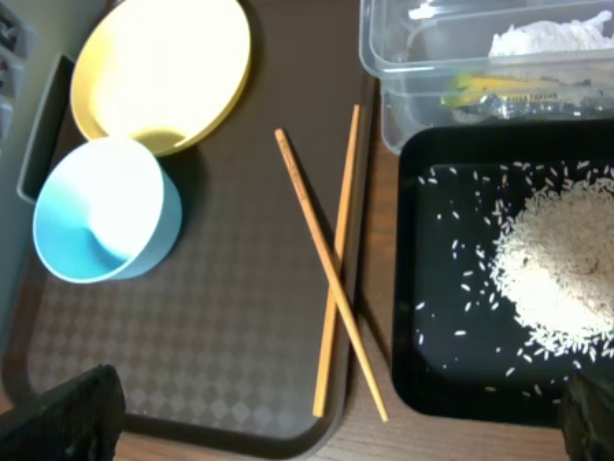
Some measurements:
Should you shift left or right to be lined up with the dark brown plastic serving tray at 204,329?
Answer: Left.
Is the thin wooden chopstick at 320,240 within 40 millimeters of the gripper's line of approach? Write 1 for yes and 0 for no.
Answer: 0
How close are the fingertips to the light blue bowl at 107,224, distance-wise? [mm] No need to be exact.
Answer: 363 millimeters.
If the hand keeps moving straight where it points, how far until the fingertips are level with the dark brown plastic serving tray at 204,329? [mm] No need to be exact.
Answer: 216 millimeters.
With 600 millimeters more along my pointing direction, would I still be short of the thin wooden chopstick at 320,240? Write 1 for yes and 0 for no.
Answer: 0
